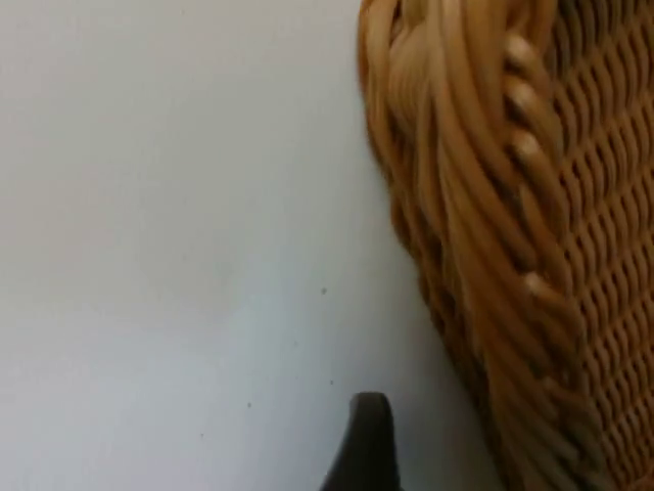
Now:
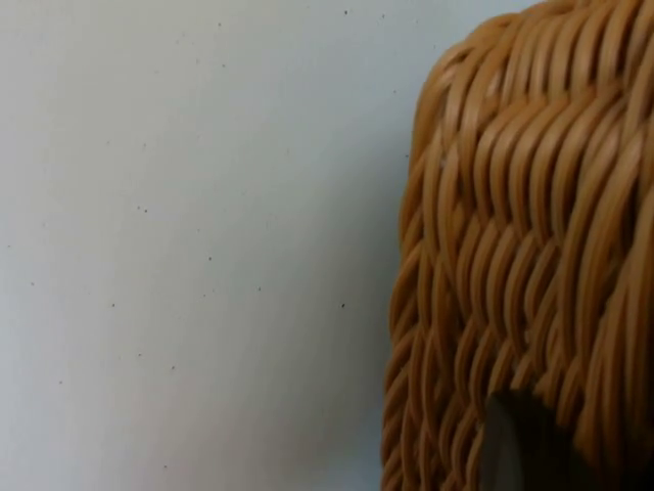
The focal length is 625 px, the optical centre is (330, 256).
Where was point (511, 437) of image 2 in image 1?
on the gripper
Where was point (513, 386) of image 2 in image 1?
moved
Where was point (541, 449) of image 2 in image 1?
on the gripper
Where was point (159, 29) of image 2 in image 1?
out of view
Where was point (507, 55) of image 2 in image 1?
out of view
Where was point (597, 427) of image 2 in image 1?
on the gripper
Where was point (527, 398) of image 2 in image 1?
on the gripper
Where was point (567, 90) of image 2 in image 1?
out of view
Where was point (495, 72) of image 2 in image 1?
out of view
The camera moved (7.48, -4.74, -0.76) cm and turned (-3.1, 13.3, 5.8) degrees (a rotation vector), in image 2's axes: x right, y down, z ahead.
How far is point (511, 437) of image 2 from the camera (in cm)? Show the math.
In image 1: it moves with the camera, so can't triangulate
Estimated depth ≈ 9.8 cm
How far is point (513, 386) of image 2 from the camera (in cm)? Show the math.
In image 1: it moved, so can't triangulate
Estimated depth ≈ 12.3 cm
